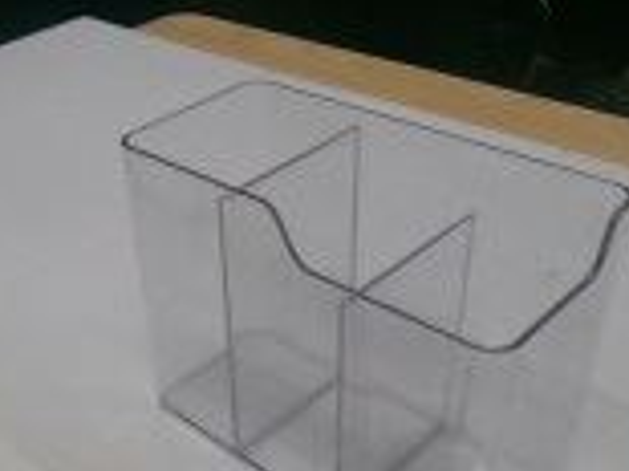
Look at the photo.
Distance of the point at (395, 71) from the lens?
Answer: 64.2 centimeters.
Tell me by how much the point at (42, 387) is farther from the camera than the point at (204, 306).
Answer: 5.2 centimeters.
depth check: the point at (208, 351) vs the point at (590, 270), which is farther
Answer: The point at (208, 351).
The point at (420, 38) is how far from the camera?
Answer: 195.4 centimeters.
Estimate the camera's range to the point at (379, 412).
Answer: 22.7 centimeters.
